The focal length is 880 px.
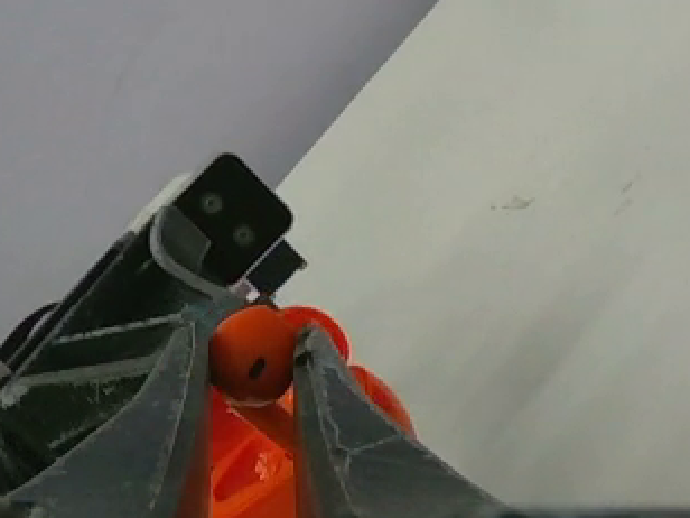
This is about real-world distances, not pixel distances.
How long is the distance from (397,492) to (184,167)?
26.09 inches

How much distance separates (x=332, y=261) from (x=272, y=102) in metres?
0.221

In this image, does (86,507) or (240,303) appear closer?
(86,507)

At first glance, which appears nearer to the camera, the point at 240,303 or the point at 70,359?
the point at 240,303

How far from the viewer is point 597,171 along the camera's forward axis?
458 mm

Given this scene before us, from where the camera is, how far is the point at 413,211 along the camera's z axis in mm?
549

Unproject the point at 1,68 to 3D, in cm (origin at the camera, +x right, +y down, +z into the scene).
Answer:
(-26.0, -14.4, 63.8)

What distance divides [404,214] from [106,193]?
274mm

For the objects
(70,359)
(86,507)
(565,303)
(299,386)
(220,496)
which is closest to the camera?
(86,507)

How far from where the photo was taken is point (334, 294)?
1.791 feet

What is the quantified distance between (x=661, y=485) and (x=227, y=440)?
20.1cm

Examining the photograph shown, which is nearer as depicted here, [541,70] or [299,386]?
[299,386]

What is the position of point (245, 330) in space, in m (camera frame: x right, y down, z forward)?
(-0.016, 0.012, 0.141)

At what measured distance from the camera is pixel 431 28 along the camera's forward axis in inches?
27.89

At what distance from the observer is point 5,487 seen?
0.279 meters

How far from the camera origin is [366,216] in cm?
58.5

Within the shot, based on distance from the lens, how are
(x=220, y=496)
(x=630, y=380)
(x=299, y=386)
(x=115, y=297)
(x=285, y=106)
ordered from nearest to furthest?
(x=299, y=386)
(x=220, y=496)
(x=115, y=297)
(x=630, y=380)
(x=285, y=106)

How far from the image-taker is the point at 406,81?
67.6cm

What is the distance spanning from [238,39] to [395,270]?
0.964ft

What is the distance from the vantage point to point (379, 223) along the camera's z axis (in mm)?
568

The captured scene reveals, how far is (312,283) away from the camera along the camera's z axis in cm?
57.5

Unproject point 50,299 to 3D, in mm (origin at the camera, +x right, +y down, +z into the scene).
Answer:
(-242, 33, 699)

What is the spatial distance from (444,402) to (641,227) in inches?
4.76
